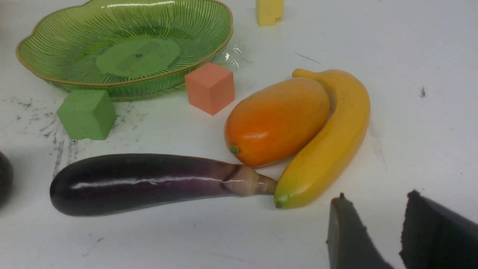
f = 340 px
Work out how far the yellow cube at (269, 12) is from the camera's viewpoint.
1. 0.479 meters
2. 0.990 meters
1.
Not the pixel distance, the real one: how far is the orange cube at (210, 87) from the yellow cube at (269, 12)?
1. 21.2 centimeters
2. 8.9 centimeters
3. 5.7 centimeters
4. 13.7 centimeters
1.
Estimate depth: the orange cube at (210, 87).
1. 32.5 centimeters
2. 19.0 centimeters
1.
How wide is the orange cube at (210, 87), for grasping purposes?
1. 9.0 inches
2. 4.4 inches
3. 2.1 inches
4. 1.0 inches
3.
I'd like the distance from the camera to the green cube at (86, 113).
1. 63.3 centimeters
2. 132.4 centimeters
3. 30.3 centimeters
3.
